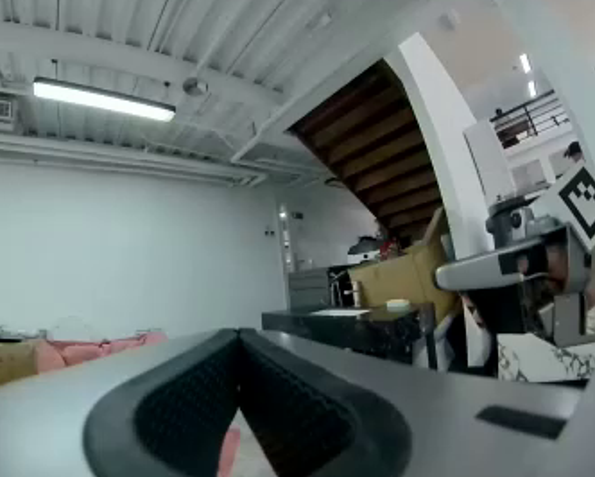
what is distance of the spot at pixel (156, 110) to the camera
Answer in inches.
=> 73.0
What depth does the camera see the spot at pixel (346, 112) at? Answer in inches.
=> 106.8
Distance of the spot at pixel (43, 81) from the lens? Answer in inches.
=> 45.9
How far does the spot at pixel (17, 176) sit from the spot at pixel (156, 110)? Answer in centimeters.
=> 194.6
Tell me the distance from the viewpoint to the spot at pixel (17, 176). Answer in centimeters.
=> 189.9
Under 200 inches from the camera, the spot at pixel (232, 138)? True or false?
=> True
